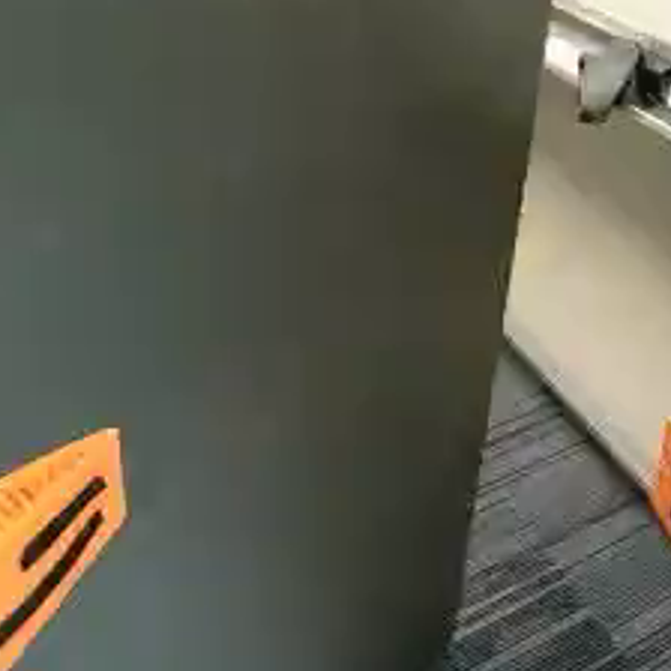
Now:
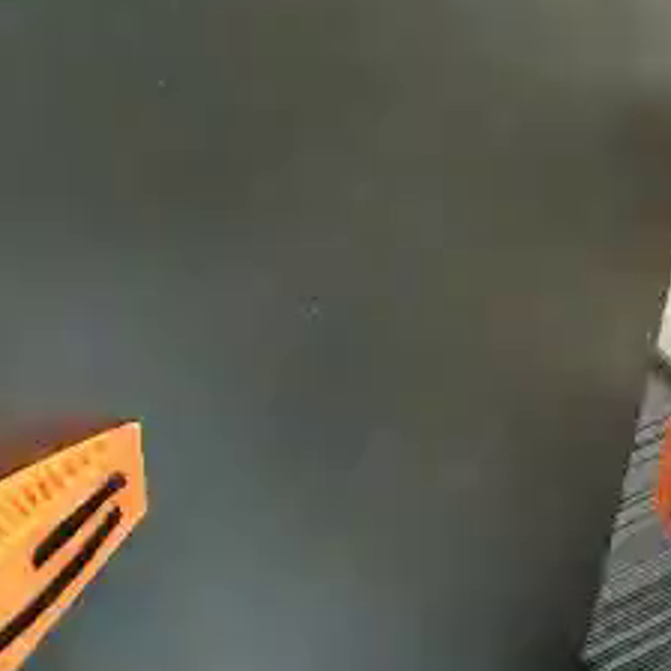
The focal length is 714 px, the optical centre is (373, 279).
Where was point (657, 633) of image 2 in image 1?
[498, 608]
